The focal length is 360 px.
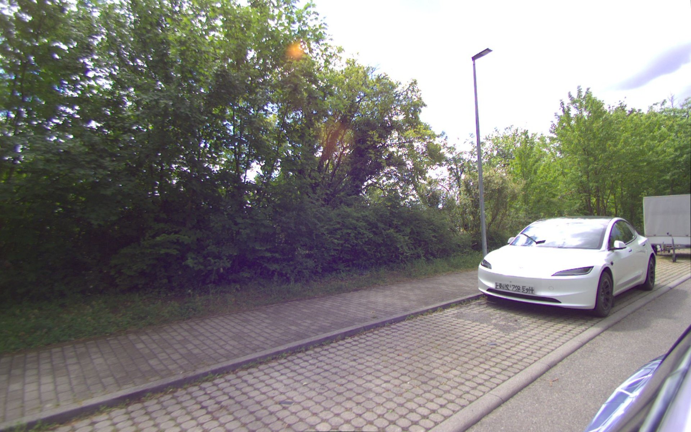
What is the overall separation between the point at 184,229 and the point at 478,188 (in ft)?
28.8

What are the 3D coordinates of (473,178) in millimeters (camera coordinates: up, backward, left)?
(1057, -11860, -4405)

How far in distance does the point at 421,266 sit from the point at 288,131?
462 cm

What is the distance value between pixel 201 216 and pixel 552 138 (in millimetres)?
19759

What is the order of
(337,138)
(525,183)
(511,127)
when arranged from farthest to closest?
(511,127)
(525,183)
(337,138)

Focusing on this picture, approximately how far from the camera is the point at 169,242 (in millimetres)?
7120

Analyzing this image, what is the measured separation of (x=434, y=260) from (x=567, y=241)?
12.7ft

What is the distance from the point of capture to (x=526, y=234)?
686 cm

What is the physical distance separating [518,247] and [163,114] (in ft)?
19.7

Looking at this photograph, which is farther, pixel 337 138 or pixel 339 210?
pixel 337 138

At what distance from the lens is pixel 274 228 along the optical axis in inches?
304

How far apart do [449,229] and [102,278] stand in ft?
32.8

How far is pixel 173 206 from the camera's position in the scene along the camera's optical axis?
676 cm

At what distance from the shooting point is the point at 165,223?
673 centimetres

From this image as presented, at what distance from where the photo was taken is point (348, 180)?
9838mm

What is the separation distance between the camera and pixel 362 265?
8.67 metres

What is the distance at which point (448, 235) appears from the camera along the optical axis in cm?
1070

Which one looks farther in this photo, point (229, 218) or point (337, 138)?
point (337, 138)

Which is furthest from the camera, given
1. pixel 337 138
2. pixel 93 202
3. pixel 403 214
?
pixel 337 138

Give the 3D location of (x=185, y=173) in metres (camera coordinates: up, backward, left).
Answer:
(0.69, -6.71, 2.92)

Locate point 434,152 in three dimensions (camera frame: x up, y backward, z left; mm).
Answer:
(1749, -11030, -2906)

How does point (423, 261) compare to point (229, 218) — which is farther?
point (423, 261)

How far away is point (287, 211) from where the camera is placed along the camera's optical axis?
709 centimetres
